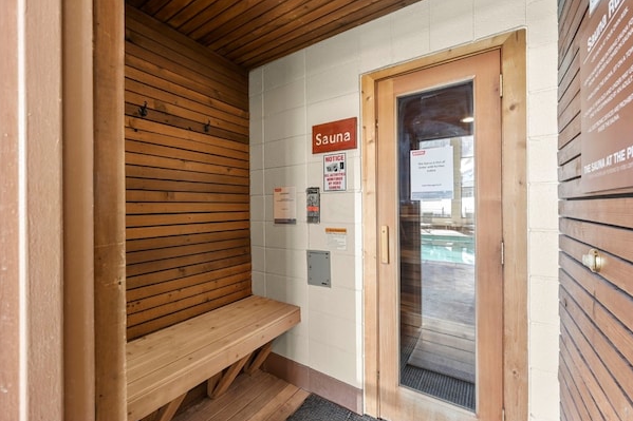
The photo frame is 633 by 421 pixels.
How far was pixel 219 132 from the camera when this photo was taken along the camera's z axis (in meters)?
2.38

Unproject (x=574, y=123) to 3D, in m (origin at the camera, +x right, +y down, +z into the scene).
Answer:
(1.06, -0.36, 1.23)

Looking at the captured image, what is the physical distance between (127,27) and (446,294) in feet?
8.46

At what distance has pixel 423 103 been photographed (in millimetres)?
1896

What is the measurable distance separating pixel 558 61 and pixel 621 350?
1.32 meters

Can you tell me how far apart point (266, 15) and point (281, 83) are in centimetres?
57

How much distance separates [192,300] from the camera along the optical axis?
219cm

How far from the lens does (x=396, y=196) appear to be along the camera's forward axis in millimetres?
1965

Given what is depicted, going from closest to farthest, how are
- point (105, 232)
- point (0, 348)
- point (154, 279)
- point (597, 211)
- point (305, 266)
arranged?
point (0, 348) → point (105, 232) → point (597, 211) → point (154, 279) → point (305, 266)

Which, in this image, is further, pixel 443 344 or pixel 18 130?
pixel 443 344

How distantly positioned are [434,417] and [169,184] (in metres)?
2.28

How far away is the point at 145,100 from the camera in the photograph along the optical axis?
1.90 metres

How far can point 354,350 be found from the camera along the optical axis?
2.11 meters

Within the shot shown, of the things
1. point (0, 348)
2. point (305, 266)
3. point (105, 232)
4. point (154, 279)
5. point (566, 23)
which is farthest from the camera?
point (305, 266)

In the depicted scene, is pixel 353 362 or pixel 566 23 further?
pixel 353 362

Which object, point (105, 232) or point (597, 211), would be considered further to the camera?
point (597, 211)

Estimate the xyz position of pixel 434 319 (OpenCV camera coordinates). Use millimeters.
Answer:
(750, 691, 1908)

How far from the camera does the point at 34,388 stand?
0.41 m

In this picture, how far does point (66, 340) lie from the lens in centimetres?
45

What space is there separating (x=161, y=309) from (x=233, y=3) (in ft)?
6.72

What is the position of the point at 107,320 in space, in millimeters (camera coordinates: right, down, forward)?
(-382, 200, 537)

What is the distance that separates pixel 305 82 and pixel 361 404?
2.38 m

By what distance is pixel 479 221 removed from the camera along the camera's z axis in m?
1.71
